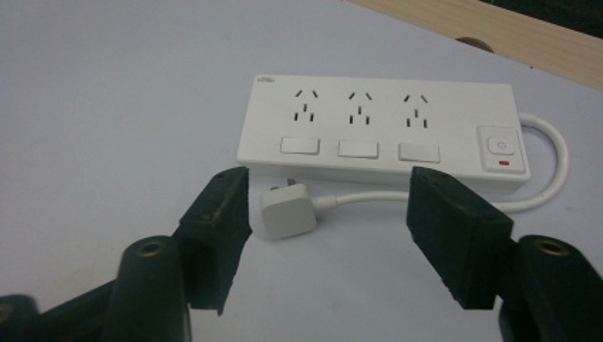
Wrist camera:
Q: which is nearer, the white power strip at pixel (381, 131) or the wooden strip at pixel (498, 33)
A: the white power strip
